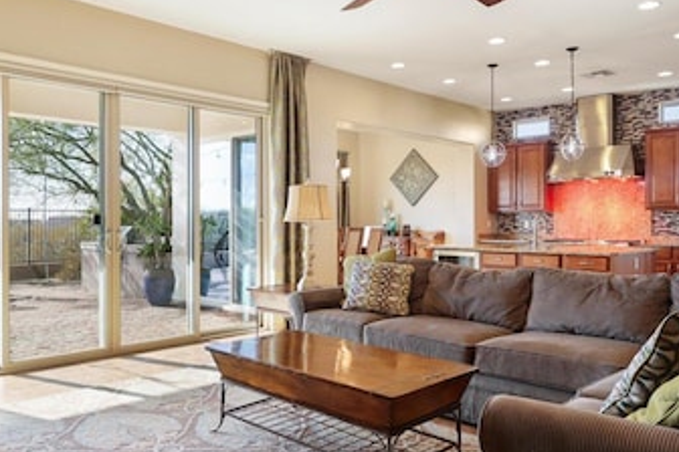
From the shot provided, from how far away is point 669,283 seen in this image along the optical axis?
3.50 m

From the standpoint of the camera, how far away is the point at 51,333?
4746mm

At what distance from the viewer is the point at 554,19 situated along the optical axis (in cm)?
523

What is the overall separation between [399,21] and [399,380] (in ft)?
11.6

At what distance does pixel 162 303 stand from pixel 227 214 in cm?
112

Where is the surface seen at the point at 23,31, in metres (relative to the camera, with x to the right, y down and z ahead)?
(-2.41, -1.48, 4.32)

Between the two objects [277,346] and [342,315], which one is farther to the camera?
[342,315]

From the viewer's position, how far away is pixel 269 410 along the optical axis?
11.8ft

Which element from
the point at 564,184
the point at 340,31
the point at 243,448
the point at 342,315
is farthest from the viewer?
the point at 564,184

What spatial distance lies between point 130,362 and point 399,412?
306cm

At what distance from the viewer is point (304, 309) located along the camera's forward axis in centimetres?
444

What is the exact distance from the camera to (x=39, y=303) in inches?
182

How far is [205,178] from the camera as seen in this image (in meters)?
5.73

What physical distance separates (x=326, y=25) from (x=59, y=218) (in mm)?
2848

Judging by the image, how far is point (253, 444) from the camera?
306cm

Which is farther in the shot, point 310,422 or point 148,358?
point 148,358

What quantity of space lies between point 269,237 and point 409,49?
2410 millimetres

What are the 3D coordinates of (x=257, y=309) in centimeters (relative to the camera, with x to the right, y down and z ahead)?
(-78, 78, 547)

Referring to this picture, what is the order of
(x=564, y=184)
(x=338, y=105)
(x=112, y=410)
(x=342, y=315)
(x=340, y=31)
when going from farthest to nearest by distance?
(x=564, y=184), (x=338, y=105), (x=340, y=31), (x=342, y=315), (x=112, y=410)

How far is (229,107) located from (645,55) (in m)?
4.50

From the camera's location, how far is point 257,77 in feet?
19.7

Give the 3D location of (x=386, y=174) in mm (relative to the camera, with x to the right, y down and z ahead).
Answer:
(863, -965, 11064)

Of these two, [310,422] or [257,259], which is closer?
[310,422]
